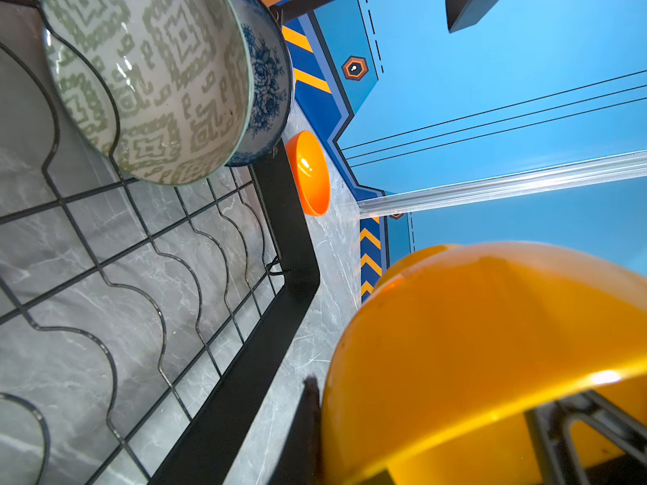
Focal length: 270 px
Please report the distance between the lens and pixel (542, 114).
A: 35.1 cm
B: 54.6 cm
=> B
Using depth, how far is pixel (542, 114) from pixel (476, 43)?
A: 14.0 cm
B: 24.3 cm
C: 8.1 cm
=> B
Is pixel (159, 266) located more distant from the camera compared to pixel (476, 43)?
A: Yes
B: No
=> B
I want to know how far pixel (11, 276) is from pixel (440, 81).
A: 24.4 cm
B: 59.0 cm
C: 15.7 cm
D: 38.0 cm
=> B
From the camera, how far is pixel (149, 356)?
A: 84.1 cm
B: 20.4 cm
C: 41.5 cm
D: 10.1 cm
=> B
